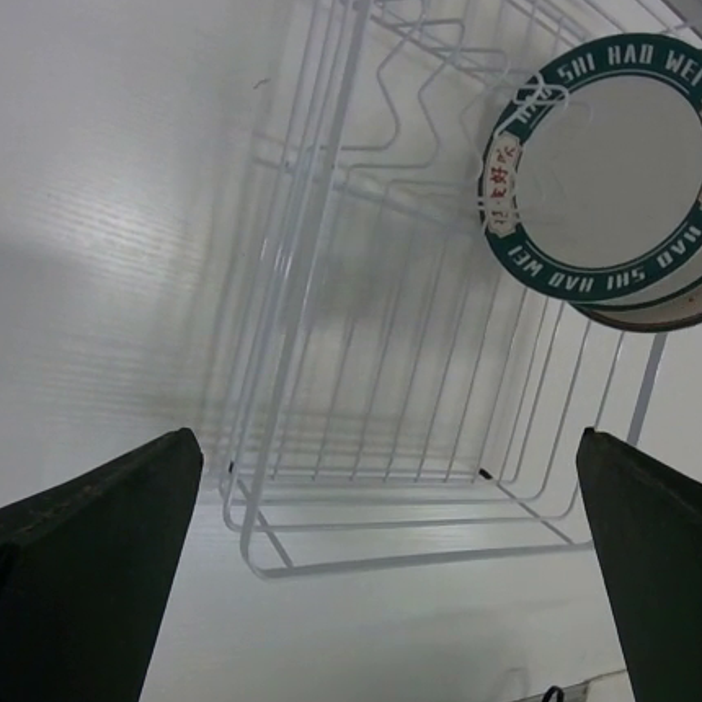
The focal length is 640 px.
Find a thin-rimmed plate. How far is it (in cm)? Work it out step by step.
Position in the image: (609, 180)
Edge pixels: (552, 295), (672, 37)
Size in pixels = √((672 − 552)² + (295 − 37)²) = 285 px
True size ≈ 18.3 cm
Depth = focal length × true size / size in pixels = 640 × 18.3 / 285 = 41.1 cm
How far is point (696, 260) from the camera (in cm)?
42.1
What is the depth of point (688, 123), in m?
0.418
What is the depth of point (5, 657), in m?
0.078
